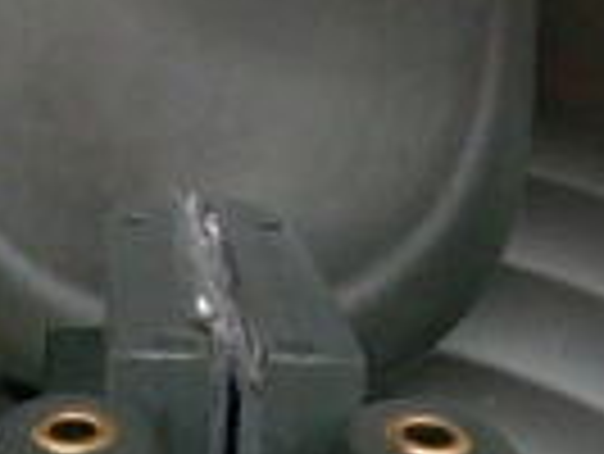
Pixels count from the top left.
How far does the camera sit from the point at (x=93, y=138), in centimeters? 14.1 centimeters
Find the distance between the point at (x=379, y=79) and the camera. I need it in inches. 5.7 inches
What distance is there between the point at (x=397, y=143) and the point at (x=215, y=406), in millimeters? 67 millimeters
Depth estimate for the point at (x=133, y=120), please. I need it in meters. 0.143 meters
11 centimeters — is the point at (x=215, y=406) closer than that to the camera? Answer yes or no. Yes
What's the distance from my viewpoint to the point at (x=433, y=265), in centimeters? 12.4 centimeters
